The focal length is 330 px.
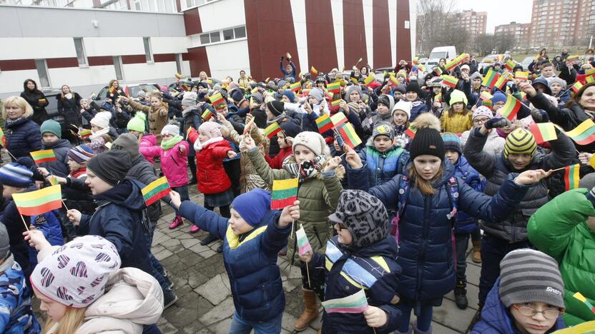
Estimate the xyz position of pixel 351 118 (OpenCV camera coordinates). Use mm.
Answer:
(862, -782, 5250)

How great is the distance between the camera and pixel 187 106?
7219 mm

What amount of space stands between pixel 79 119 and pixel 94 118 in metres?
6.88

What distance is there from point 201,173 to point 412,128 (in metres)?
2.96

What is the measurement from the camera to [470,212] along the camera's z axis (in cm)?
265

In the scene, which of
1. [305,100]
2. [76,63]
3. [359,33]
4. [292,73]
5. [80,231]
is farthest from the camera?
[359,33]

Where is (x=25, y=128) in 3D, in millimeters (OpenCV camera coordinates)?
(-4483, -642, 5418)

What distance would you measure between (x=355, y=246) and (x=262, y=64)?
63.3 feet

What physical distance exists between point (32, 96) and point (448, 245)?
1149 centimetres

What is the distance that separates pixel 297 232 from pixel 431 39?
212 ft

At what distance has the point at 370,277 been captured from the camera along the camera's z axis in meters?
1.99

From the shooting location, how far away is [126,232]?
2.64 meters

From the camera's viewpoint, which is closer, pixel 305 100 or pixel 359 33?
pixel 305 100

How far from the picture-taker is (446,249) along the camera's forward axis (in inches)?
103

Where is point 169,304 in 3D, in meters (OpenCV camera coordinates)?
(-1.43, 1.54, 3.68)

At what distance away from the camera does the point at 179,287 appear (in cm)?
404

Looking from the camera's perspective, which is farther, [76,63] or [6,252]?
[76,63]

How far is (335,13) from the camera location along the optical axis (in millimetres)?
23188

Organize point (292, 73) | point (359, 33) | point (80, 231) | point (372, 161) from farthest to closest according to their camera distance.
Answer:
point (359, 33) > point (292, 73) > point (372, 161) > point (80, 231)

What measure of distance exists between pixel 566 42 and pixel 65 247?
106073 millimetres

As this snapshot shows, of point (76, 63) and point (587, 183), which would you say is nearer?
point (587, 183)

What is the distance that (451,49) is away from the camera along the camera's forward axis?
81.3 ft

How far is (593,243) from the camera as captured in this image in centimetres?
199
